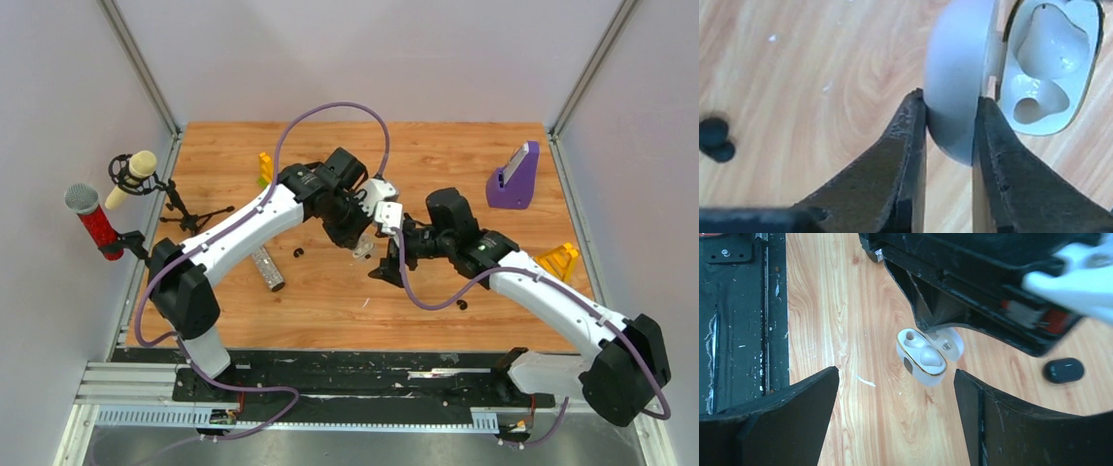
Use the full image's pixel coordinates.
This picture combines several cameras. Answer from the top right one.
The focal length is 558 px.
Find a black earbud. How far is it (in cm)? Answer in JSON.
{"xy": [713, 138], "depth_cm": 30.6}
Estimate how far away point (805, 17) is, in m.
0.29
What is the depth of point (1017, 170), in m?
0.09
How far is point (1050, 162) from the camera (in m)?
0.34
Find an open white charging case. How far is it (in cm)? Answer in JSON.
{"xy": [1052, 65], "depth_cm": 12.8}
